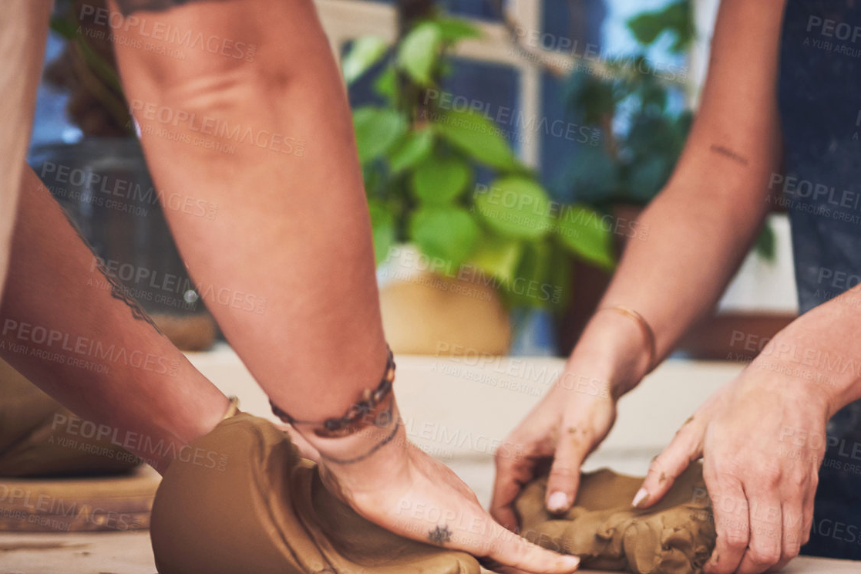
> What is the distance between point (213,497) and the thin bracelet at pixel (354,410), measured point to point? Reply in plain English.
Estimated: 4.2 inches.
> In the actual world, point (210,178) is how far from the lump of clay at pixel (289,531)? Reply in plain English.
Approximately 7.8 inches.
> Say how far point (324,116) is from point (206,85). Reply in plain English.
Roughly 2.2 inches.
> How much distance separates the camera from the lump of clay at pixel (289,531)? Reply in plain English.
I'd say 29.7 inches.
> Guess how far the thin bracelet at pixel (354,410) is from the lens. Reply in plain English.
Its depth is about 27.9 inches.
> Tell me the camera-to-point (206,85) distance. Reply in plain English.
Its depth is about 24.4 inches.
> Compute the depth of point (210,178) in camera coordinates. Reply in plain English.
Roughly 25.1 inches.
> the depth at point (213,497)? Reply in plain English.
About 30.3 inches from the camera.
